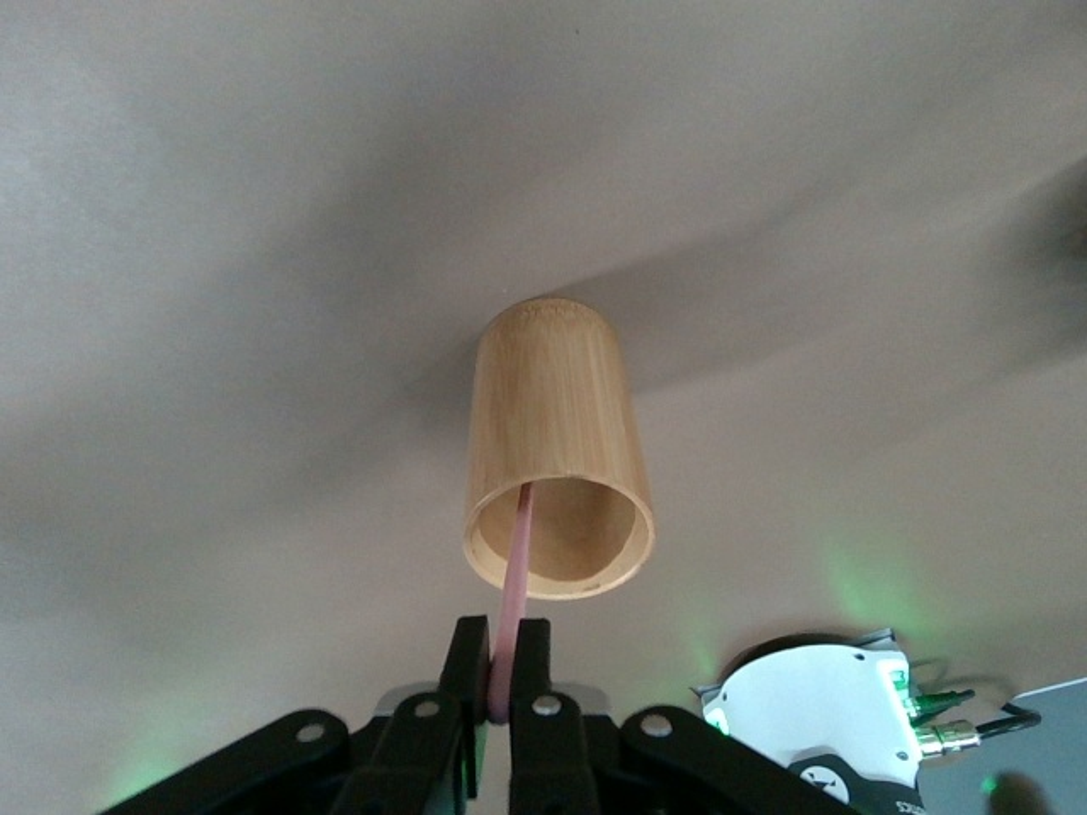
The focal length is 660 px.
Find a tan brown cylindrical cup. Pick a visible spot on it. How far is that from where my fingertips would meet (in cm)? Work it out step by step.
Where the fingertips would meet: at (504, 649), depth ~ 16.4 cm
Tan brown cylindrical cup: at (552, 415), depth ~ 27.1 cm
Forward = object depth - fingertip depth = 27.1 - 16.4 = 10.7 cm
Right of the fingertips ~ 1.3 cm
Down from the fingertips ~ -5.8 cm
Total distance = sqrt(forward**2 + right**2 + down**2) = sqrt(10.7**2 + 1.3**2 + (-5.8)**2) = 12.2 cm
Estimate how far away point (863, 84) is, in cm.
27.8
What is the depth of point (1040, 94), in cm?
28.4
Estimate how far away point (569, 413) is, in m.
0.272
